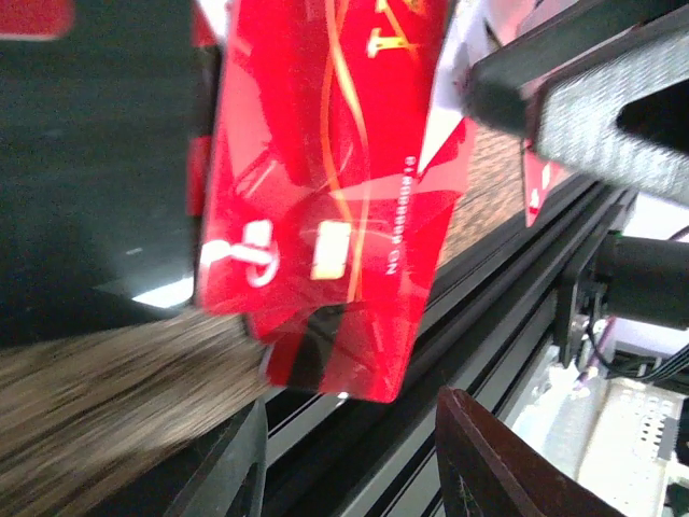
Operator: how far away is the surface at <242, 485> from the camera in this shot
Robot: roughly 0.082 m
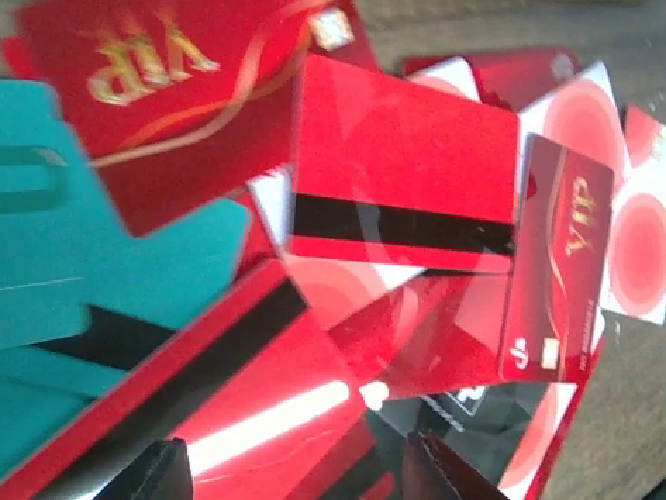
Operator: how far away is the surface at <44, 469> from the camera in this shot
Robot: roughly 0.112 m
